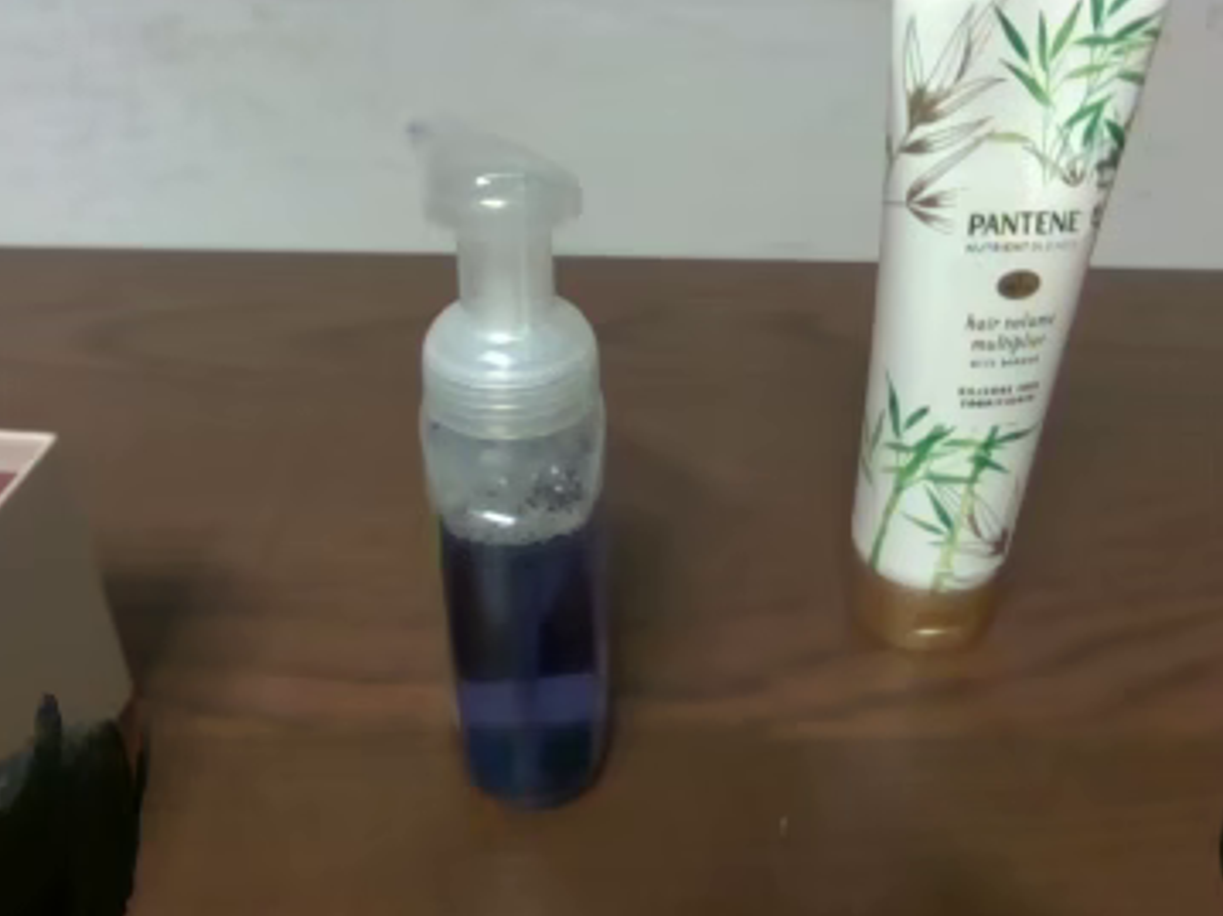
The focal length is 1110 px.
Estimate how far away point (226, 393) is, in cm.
47.7
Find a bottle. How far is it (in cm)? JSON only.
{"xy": [509, 345], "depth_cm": 24.6}
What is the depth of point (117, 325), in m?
0.526
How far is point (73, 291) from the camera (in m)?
0.556
